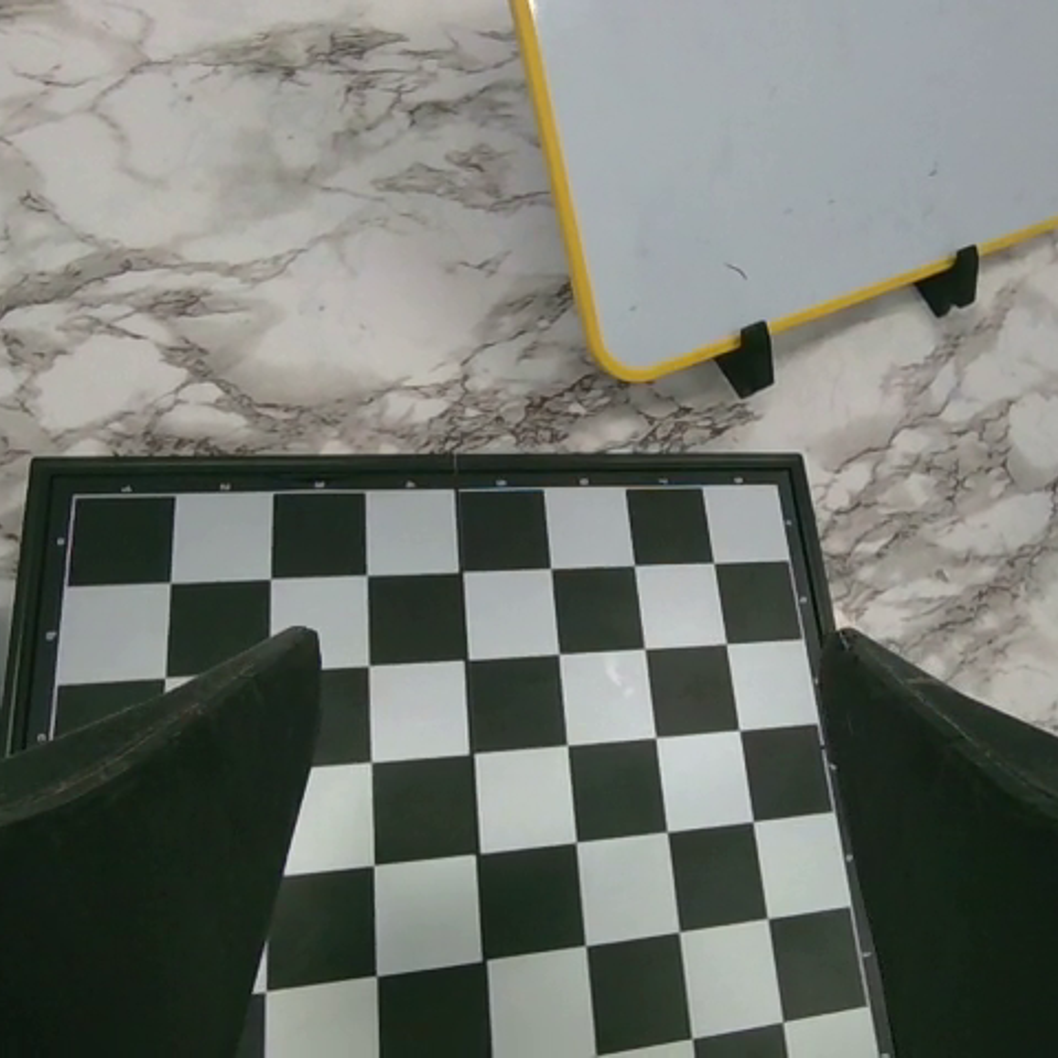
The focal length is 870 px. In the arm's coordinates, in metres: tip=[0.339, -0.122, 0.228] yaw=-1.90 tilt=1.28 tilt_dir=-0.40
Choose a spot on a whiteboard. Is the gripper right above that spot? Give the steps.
Whiteboard: pixel (776, 164)
Where the gripper would land: (483, 781)
Error right in the picture ≈ 0.110 m
Error up in the picture ≈ 0.260 m
Picture right, in the arm's axes = (cos(yaw), sin(yaw)) = (cos(-1.90), sin(-1.90)) = (-0.323, -0.946)
Picture up, in the arm's axes = (-sin(yaw), cos(yaw)) = (0.946, -0.323)
Move = error right × picture right + error up × picture up = 0.110 × (-0.323, -0.946) + 0.260 × (0.946, -0.323) = (0.210, -0.188) m
Target = tip + move = (0.339, -0.122) + (0.210, -0.188) = (0.549, -0.310) m
Length of the move = √(0.210² + (-0.188)²) = 0.282 m
Lined up (within 0.02 m)? 0.282 ≥ 0.02, so no
